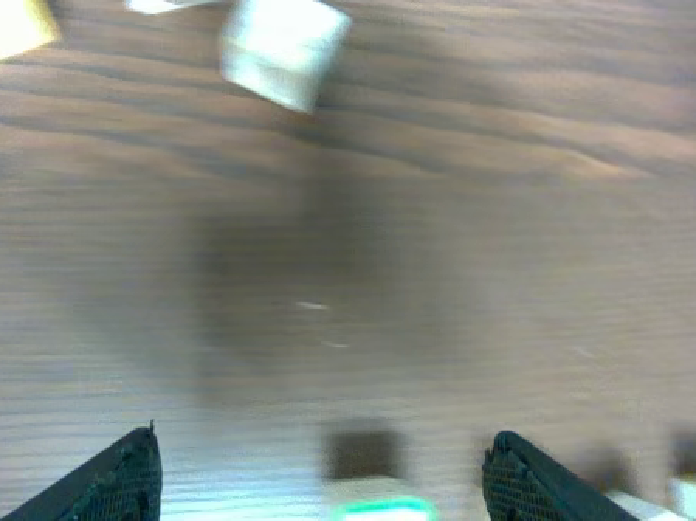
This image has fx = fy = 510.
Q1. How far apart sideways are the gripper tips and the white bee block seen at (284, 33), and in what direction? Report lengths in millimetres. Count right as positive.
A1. -14

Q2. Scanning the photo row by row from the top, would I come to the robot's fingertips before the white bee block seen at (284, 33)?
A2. no

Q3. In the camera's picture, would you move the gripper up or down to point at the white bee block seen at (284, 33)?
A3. up

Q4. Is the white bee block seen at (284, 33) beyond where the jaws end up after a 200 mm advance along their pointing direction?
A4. no

